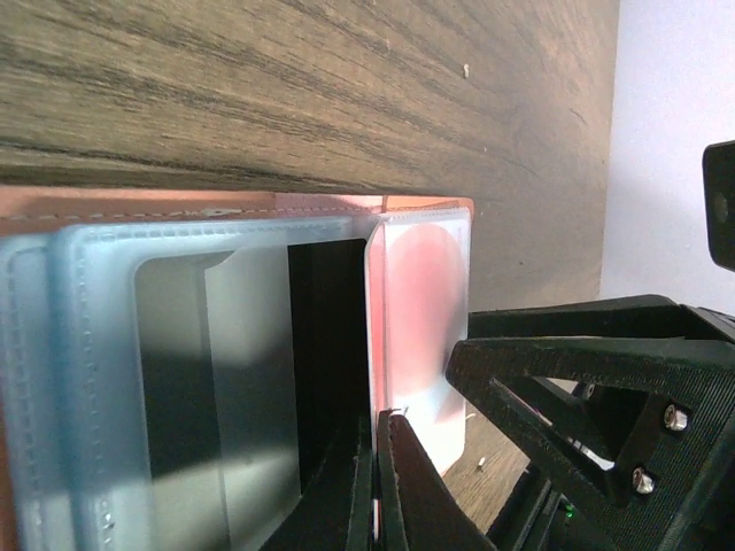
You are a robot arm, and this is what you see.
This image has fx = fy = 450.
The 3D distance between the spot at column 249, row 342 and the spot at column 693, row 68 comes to 25.4 inches.
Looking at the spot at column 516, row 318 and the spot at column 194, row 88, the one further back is the spot at column 516, row 318.
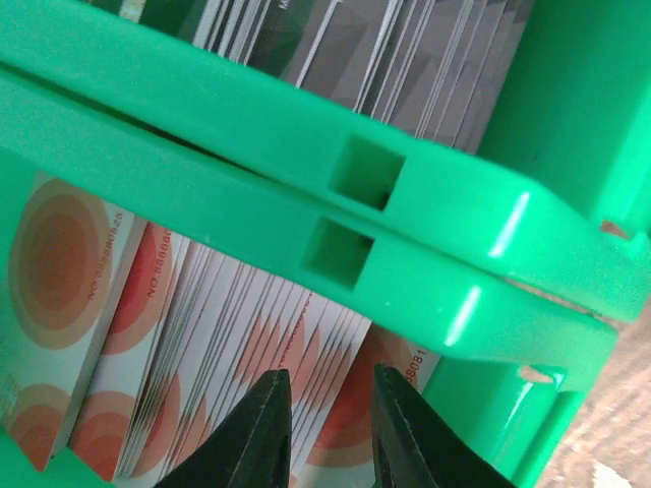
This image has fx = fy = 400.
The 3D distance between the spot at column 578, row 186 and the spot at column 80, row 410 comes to 6.9 inches.
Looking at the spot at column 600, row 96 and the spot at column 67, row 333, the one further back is the spot at column 67, row 333.
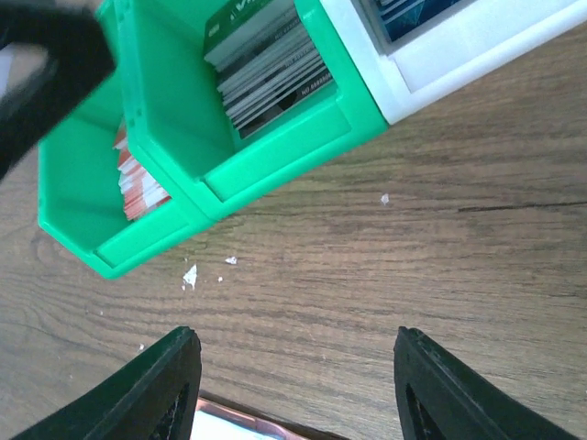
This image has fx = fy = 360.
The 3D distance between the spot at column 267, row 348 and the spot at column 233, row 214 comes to 3.8 inches.
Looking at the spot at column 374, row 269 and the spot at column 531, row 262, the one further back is the spot at column 374, row 269.
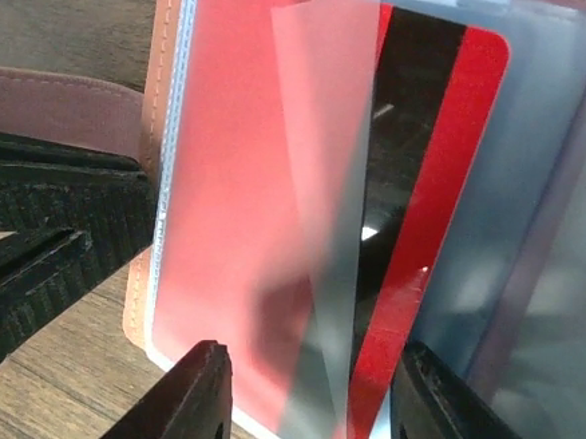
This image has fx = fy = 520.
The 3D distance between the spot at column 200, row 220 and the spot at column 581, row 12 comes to 2.9 inches.
